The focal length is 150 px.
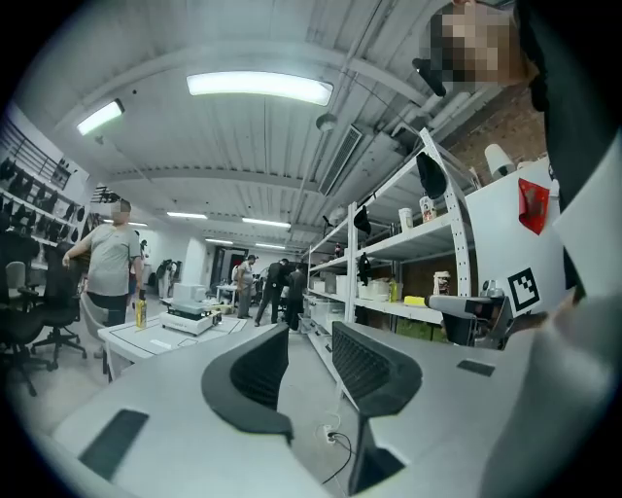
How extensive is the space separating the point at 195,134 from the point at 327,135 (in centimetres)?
182.8

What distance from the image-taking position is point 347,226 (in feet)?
5.66

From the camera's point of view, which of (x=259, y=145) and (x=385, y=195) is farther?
(x=259, y=145)

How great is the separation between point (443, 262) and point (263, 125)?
2.42 m

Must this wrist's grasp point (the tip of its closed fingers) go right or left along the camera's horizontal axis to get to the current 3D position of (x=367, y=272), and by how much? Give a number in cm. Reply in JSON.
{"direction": "right", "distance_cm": 45.2}

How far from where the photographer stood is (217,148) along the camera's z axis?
1.73 meters

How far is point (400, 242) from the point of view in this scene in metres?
0.84

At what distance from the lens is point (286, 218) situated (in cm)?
411.1

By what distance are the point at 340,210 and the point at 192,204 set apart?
3.97 metres

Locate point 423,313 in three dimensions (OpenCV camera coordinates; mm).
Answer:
(579, 329, 616)

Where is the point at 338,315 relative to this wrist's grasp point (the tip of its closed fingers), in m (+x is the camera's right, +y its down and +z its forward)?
(0.358, 0.819, 1.728)

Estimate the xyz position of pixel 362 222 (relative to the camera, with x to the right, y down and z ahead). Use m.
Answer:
(0.437, -0.234, 1.189)

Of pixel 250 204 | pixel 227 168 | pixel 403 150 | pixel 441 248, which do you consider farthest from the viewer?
pixel 250 204

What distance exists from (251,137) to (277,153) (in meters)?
0.43

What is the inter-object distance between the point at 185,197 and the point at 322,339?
14.446 feet

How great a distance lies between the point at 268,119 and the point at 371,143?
1.21m

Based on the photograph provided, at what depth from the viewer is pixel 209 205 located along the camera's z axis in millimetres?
3431

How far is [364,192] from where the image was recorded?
2258 mm

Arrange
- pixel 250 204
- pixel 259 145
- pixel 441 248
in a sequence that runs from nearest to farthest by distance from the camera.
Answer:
1. pixel 441 248
2. pixel 259 145
3. pixel 250 204

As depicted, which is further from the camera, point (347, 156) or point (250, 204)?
point (250, 204)

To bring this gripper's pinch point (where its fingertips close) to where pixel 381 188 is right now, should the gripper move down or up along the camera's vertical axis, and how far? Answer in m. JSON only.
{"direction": "up", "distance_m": 0.552}

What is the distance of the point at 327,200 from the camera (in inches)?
119.59

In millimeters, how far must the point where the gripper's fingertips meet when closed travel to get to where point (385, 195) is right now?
1264

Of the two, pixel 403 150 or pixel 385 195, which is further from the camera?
pixel 403 150

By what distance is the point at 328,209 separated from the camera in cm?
341.4

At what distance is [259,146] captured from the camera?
5.788 feet

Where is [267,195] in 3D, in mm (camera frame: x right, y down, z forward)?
(-935, -1166, 2998)
